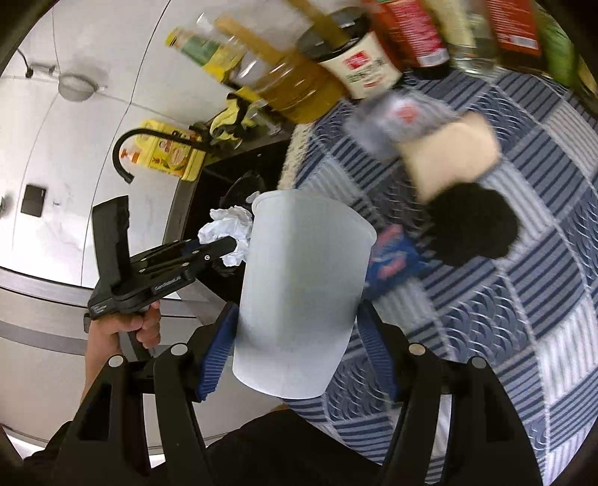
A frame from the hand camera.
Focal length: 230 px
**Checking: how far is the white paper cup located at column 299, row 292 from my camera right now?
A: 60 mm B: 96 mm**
B

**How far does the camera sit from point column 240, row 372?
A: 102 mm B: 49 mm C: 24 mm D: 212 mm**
A

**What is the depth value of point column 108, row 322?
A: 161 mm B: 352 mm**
A

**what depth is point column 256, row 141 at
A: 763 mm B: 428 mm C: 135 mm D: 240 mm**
B

